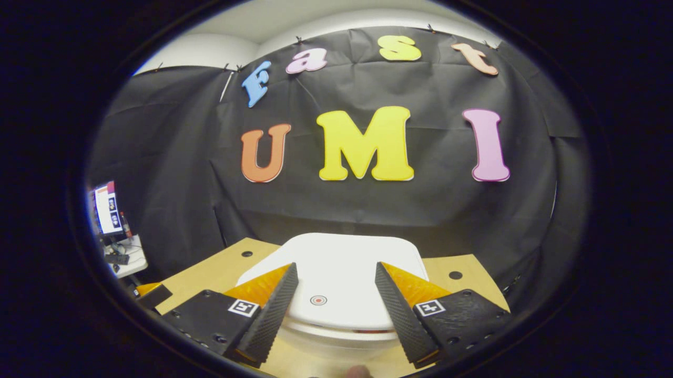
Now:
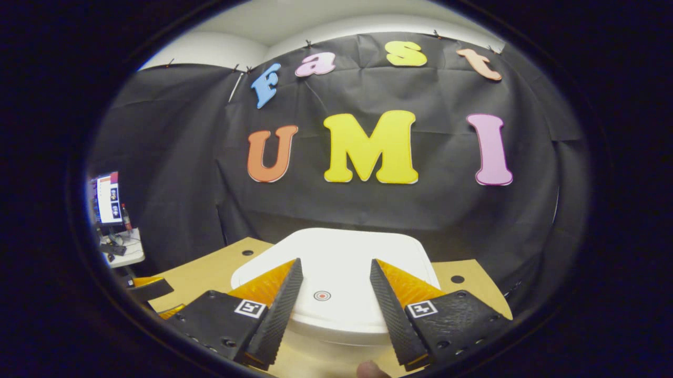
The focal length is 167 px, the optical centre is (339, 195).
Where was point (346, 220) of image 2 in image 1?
[343, 218]
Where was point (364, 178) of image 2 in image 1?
[359, 176]
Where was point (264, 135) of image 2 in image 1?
[256, 135]
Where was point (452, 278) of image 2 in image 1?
[450, 274]
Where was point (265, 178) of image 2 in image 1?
[260, 178]
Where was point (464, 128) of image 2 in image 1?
[460, 123]
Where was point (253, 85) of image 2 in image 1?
[244, 83]
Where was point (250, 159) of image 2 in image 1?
[244, 160]
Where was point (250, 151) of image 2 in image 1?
[243, 152]
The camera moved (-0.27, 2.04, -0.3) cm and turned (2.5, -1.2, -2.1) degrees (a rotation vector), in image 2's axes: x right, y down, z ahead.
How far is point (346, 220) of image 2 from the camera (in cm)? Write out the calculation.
In image 1: (343, 218)
Lens distortion: small
Without the rotation = (343, 218) rotated by (-2.5, 1.2, 2.1) degrees = (346, 226)
Disparity in y = 226 - 220 = 6 px, too small to triangulate
Depth ≈ 64.3 cm
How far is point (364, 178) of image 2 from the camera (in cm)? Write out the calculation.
In image 1: (359, 176)
Lens distortion: small
Without the rotation = (359, 176) rotated by (-2.5, 1.2, 2.1) degrees = (363, 184)
Disparity in y = 184 - 178 = 6 px, too small to triangulate
Depth ≈ 60.3 cm
